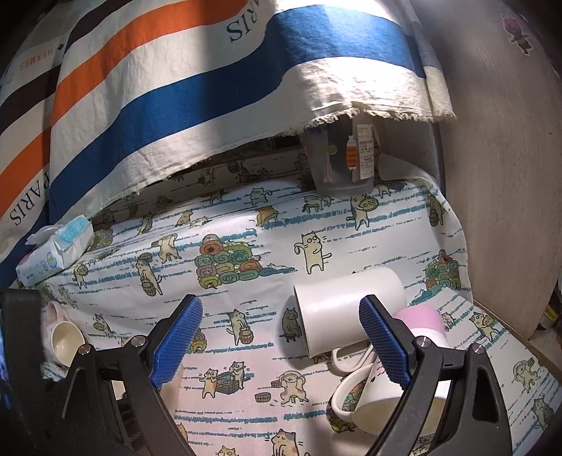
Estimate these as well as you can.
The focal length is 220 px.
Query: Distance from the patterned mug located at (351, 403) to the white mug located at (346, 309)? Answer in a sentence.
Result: The segment joining the white mug located at (346, 309) and the patterned mug located at (351, 403) has a length of 9.4 cm.
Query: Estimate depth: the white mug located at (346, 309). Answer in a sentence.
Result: The z-distance from the camera to the white mug located at (346, 309) is 18.8 cm.
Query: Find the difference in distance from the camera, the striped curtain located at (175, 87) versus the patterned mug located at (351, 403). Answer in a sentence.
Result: The depth gap between the patterned mug located at (351, 403) and the farther striped curtain located at (175, 87) is 4.1 cm.
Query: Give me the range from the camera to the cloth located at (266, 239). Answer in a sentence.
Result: From where the picture was taken, the cloth located at (266, 239) is about 23.0 cm away.
